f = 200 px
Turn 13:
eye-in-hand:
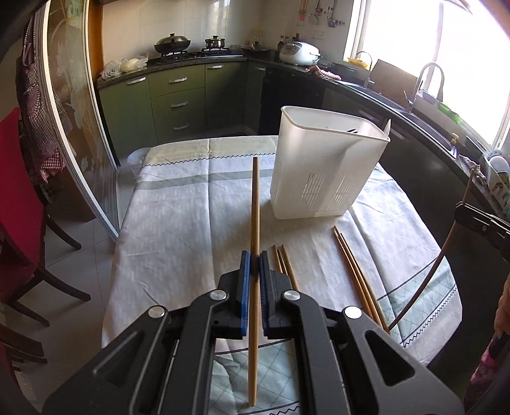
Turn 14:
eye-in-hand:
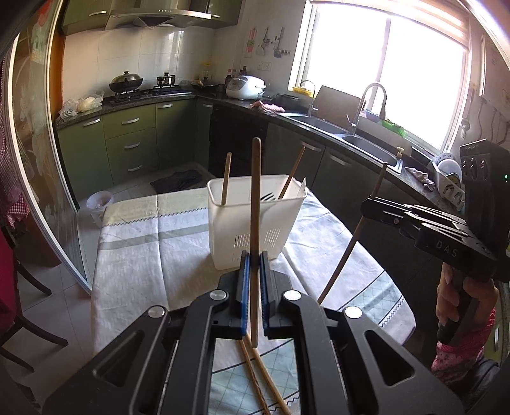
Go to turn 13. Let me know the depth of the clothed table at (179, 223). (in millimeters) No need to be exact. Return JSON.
{"estimate_mm": 281}
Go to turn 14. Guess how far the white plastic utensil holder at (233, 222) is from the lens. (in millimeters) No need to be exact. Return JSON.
{"estimate_mm": 271}
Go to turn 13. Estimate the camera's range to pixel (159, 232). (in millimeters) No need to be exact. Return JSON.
{"estimate_mm": 268}
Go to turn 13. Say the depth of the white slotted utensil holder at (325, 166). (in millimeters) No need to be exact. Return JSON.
{"estimate_mm": 224}
